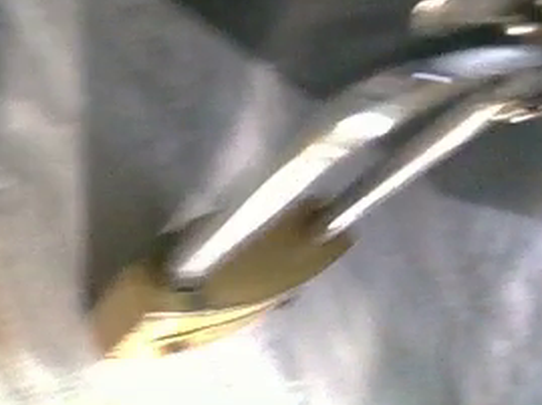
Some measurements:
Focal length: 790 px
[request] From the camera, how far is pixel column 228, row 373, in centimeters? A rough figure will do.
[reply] 14
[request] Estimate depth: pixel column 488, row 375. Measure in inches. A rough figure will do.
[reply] 9
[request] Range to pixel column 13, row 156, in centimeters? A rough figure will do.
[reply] 10
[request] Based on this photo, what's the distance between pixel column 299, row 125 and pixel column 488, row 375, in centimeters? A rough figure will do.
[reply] 13
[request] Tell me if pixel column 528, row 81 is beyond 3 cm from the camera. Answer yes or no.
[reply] yes
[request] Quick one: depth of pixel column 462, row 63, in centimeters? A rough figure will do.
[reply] 7
